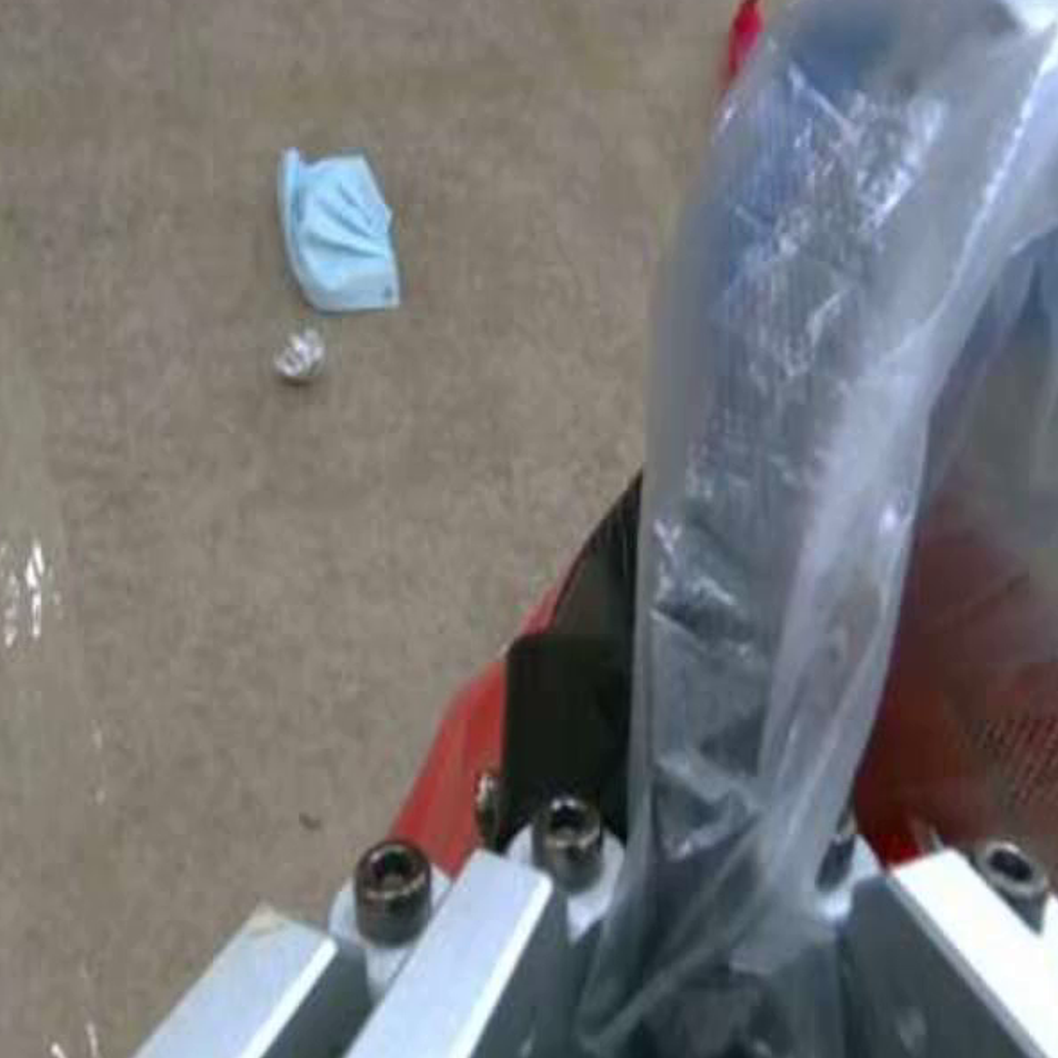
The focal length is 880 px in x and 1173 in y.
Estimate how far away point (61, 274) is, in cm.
59.8
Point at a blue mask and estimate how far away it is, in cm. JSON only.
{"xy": [333, 204], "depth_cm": 64.3}
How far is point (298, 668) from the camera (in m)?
0.52
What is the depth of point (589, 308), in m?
0.71
